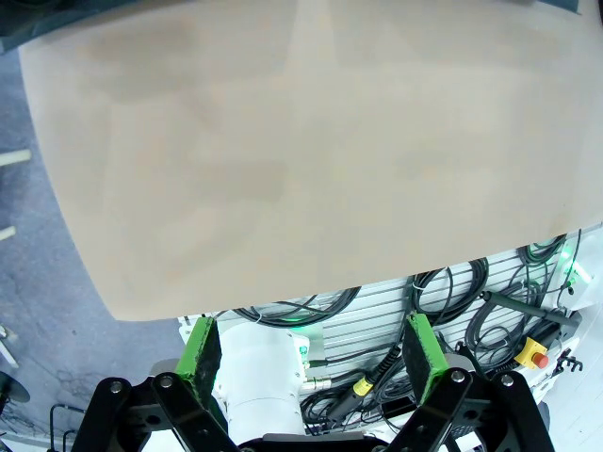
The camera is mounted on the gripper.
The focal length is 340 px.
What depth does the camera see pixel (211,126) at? Somewhere near 25.9 centimetres.
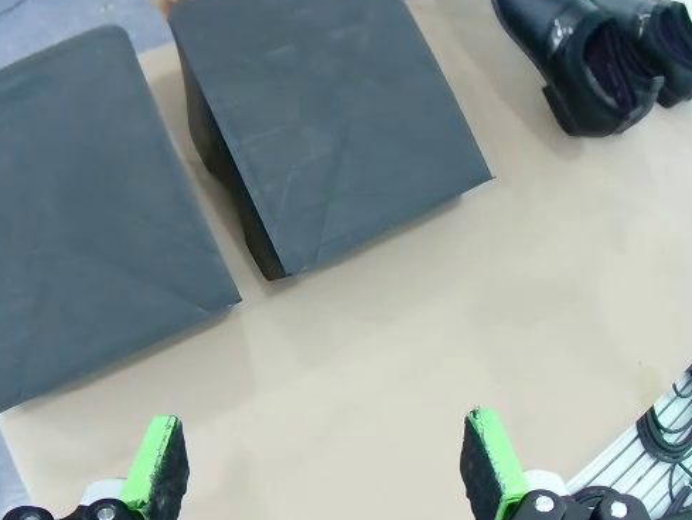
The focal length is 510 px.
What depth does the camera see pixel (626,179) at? Somewhere near 58.0 centimetres.
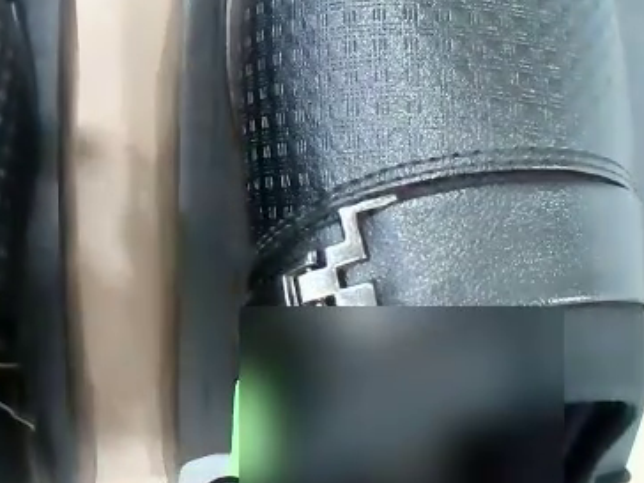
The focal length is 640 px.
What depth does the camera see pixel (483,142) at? Somewhere near 11.2 centimetres.
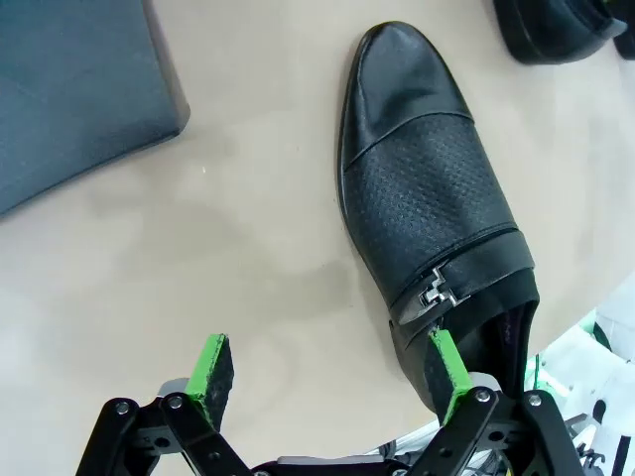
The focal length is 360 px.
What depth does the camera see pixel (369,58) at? Somewhere near 19.3 centimetres.
